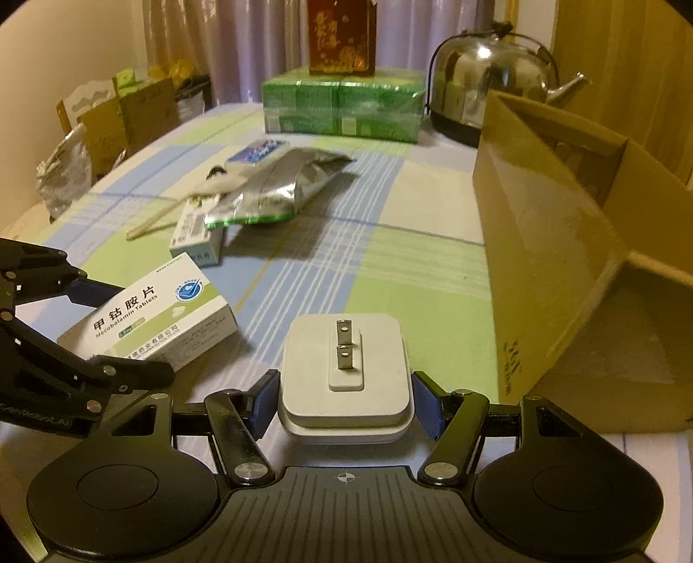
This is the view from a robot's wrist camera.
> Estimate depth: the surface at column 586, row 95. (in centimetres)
40.9
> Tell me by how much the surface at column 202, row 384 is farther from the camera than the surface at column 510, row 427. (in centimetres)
11.0
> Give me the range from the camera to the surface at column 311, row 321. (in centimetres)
14.7
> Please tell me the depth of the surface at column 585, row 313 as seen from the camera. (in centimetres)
10.0
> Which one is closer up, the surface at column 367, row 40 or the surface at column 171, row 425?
surface at column 171, row 425
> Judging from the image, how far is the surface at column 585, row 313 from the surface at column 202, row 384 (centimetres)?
21.0
